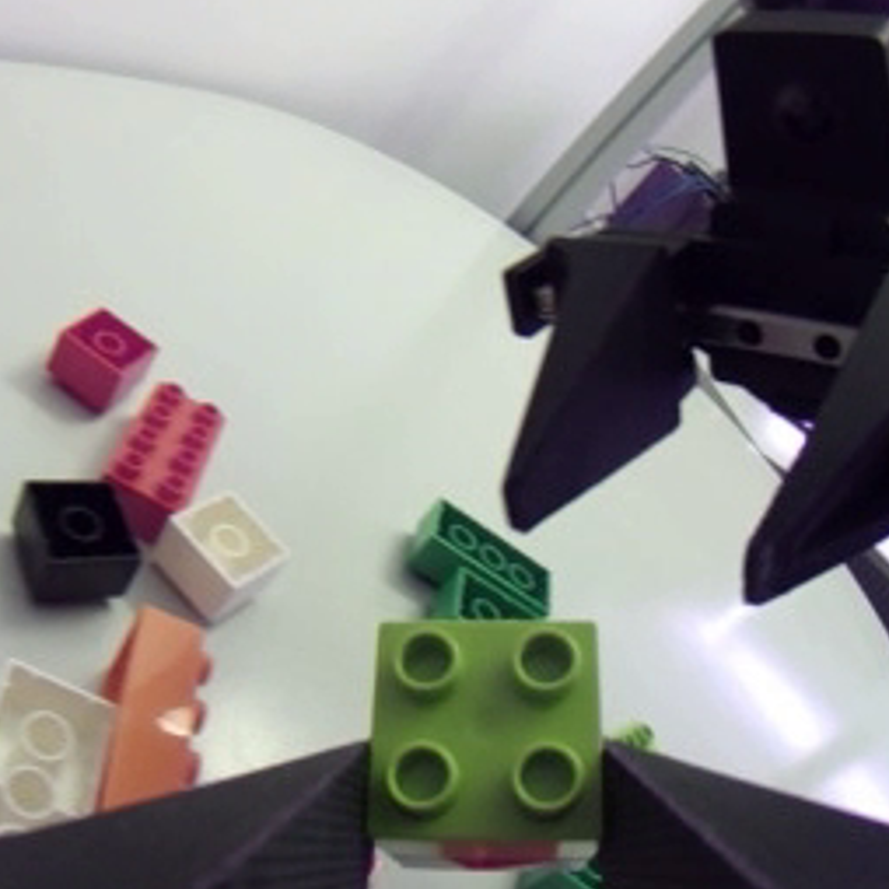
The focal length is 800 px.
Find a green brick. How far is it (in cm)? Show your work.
Position in the image: (488, 684)
Endpoints: (372, 745), (600, 745)
Size in pixels = 600 - 372 = 228 px
Actual size ≈ 3.1 cm
Depth = focal length × actual size / size in pixels = 800 × 3.1 / 228 = 10.9 cm
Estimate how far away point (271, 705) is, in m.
0.24
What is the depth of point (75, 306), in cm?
30.8
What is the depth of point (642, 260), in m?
0.17
